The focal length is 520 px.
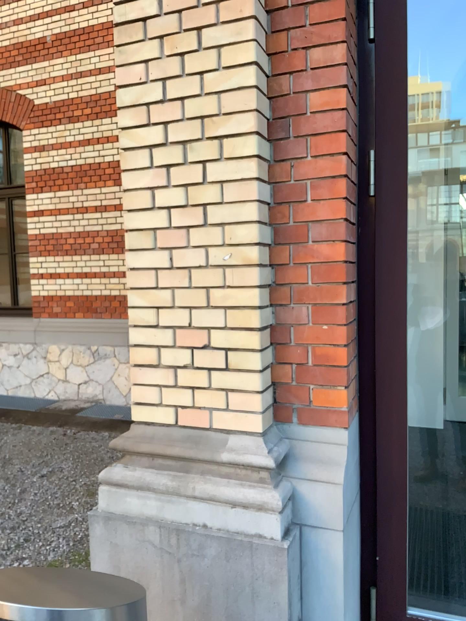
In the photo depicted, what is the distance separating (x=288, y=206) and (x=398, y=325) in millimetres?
606

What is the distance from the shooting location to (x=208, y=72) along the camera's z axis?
5.53ft

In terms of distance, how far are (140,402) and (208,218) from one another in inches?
27.9

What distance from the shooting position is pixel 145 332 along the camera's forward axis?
1.85m

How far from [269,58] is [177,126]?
38cm

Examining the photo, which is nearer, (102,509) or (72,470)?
(102,509)

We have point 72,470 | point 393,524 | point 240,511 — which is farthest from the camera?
point 72,470

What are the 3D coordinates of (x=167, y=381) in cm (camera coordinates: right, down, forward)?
(-23, 27, 183)

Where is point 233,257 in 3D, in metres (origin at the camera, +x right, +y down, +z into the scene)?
(0.00, -0.15, 1.71)

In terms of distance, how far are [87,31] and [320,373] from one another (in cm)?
145

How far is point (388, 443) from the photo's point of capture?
6.29 ft

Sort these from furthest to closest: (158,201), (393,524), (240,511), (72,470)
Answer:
(72,470)
(393,524)
(158,201)
(240,511)

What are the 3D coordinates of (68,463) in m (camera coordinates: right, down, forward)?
(-1.36, 1.33, 4.32)

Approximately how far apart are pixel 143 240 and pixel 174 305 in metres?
0.26

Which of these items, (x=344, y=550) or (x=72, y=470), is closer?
(x=344, y=550)

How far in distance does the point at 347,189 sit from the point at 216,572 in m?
1.33

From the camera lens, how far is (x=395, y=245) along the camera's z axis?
1.89 meters

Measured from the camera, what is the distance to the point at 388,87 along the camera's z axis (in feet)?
6.01

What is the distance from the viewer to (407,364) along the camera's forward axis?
3893 millimetres

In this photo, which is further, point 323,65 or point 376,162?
point 376,162

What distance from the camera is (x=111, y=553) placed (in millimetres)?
1837

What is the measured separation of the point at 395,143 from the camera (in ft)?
6.08

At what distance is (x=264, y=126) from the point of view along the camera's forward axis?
5.81 ft
